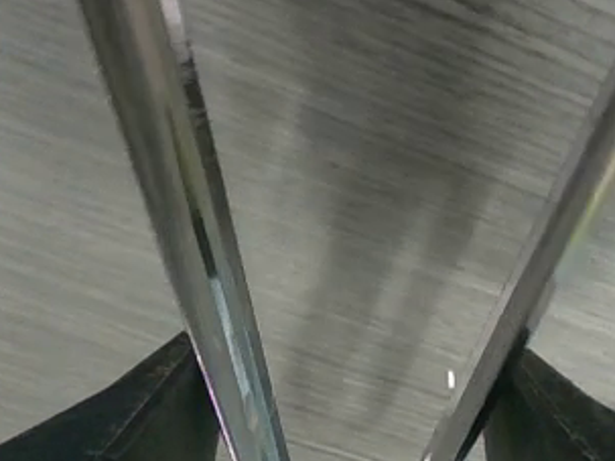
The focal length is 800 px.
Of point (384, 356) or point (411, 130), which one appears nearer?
point (411, 130)

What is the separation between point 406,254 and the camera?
0.527 feet

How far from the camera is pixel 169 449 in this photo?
0.326ft

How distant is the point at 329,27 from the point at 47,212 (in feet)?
0.263

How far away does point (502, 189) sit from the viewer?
0.143 meters

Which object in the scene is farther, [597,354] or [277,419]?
[277,419]

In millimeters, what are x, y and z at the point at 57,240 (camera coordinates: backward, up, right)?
(-180, -2, -55)

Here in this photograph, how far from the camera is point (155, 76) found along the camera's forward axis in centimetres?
13.0

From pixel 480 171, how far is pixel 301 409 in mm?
96

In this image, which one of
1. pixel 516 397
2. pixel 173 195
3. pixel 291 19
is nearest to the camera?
pixel 516 397

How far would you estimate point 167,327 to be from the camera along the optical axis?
0.195 m

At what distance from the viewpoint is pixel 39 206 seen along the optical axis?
17.2cm

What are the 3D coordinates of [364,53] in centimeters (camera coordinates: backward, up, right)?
(-12.9, 2.8, 0.9)

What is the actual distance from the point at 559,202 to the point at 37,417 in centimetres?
17.4

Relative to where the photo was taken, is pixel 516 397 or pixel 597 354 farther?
pixel 597 354

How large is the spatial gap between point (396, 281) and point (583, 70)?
0.062m

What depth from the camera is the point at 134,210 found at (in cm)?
16.8

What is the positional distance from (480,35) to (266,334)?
0.094m

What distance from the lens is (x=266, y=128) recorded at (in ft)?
0.475

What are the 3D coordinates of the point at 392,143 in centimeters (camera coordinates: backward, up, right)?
(-14.1, 1.5, 1.5)

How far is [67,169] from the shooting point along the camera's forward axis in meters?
0.163

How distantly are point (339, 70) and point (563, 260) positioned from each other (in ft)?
0.184

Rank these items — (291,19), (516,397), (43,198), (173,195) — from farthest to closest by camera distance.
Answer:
(43,198)
(173,195)
(291,19)
(516,397)
